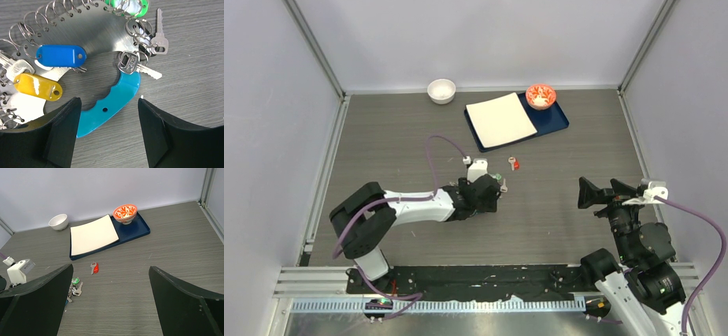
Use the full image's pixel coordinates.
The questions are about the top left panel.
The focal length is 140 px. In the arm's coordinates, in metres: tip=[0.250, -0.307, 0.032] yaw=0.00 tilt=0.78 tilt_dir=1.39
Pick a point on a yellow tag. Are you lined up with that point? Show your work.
Yellow tag: at (38, 86)
Going straight down, the gripper lands at: (107, 99)
Gap right in the image ≈ -0.072 m
Gap up in the image ≈ 0.016 m
Image right, in the arm's axes = (cos(yaw), sin(yaw)) = (cos(0.00), sin(0.00)) = (1.000, 0.000)
Image up, in the arm's axes = (-sin(yaw), cos(yaw)) = (0.000, 1.000)
Move = gap right × image right + gap up × image up = -0.072 × (1.000, 0.000) + 0.016 × (0.000, 1.000) = (-0.072, 0.016) m
New position = tip + move = (0.250, -0.307) + (-0.072, 0.016) = (0.178, -0.291) m
Length of the move = √((-0.072)² + 0.016²) = 0.074 m
Lined up (within 0.02 m)? 0.074 ≥ 0.02, so no
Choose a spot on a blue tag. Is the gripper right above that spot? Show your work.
Blue tag: at (61, 56)
Going straight down, the gripper lands at: (107, 99)
Gap right in the image ≈ -0.048 m
Gap up in the image ≈ 0.047 m
Image right, in the arm's axes = (cos(yaw), sin(yaw)) = (cos(0.00), sin(0.00)) = (1.000, 0.000)
Image up, in the arm's axes = (-sin(yaw), cos(yaw)) = (0.000, 1.000)
Move = gap right × image right + gap up × image up = -0.048 × (1.000, 0.000) + 0.047 × (0.000, 1.000) = (-0.048, 0.047) m
New position = tip + move = (0.250, -0.307) + (-0.048, 0.047) = (0.202, -0.260) m
Length of the move = √((-0.048)² + 0.047²) = 0.067 m
Lined up (within 0.02 m)? 0.067 ≥ 0.02, so no
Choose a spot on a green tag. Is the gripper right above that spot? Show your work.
Green tag: at (127, 5)
Going straight down, the gripper lands at: (107, 99)
Gap right in the image ≈ 0.023 m
Gap up in the image ≈ 0.106 m
Image right, in the arm's axes = (cos(yaw), sin(yaw)) = (cos(0.00), sin(0.00)) = (1.000, 0.000)
Image up, in the arm's axes = (-sin(yaw), cos(yaw)) = (0.000, 1.000)
Move = gap right × image right + gap up × image up = 0.023 × (1.000, 0.000) + 0.106 × (0.000, 1.000) = (0.023, 0.106) m
New position = tip + move = (0.250, -0.307) + (0.023, 0.106) = (0.273, -0.201) m
Length of the move = √(0.023² + 0.106²) = 0.108 m
Lined up (within 0.02 m)? 0.108 ≥ 0.02, so no
